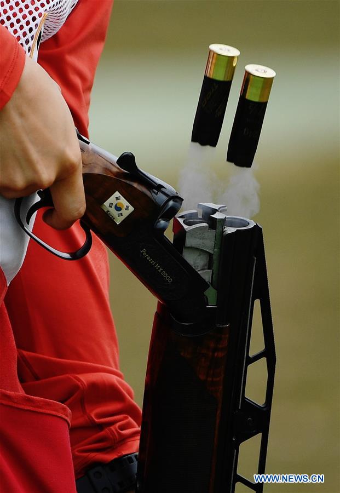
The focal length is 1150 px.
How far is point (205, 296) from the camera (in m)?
0.79
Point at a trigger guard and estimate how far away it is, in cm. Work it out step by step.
Location: (42, 243)
Edges: (14, 205), (85, 254)
Apparent size = √((85 − 14)² + (254 − 205)²) = 86 px
Real size ≈ 5.9 cm
Depth = focal length × real size ÷ apparent size = 1150 × 5.9 ÷ 86 = 78.9 cm
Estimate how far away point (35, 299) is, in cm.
90.1
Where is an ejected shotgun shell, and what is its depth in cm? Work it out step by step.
Location: (249, 115)
Edges: (237, 165), (261, 66)
Apparent size = √((261 − 237)² + (165 − 66)²) = 102 px
Real size ≈ 7.2 cm
Depth = focal length × real size ÷ apparent size = 1150 × 7.2 ÷ 102 = 81.2 cm
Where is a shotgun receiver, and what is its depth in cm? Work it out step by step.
Location: (136, 232)
Edges: (79, 135), (212, 326)
Apparent size = √((212 − 79)² + (326 − 135)²) = 233 px
Real size ≈ 15.6 cm
Depth = focal length × real size ÷ apparent size = 1150 × 15.6 ÷ 233 = 77.0 cm
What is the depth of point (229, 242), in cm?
78.6
